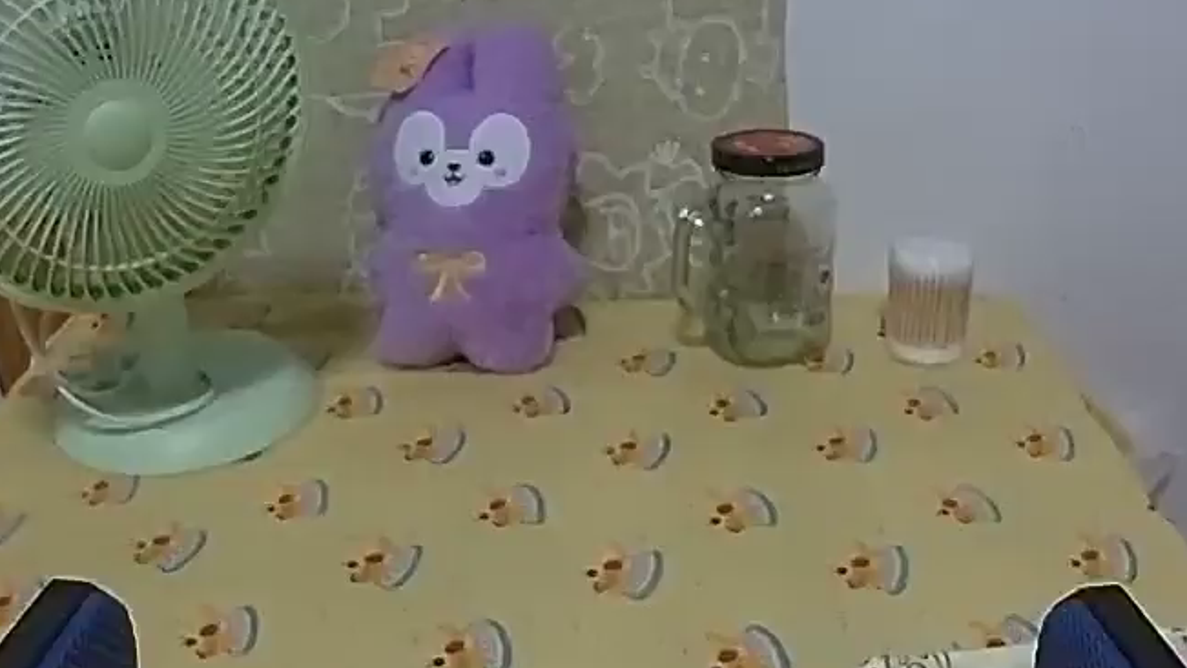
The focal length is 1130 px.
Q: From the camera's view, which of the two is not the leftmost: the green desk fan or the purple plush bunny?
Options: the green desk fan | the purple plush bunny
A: the purple plush bunny
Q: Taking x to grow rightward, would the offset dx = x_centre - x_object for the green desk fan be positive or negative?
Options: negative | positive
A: positive
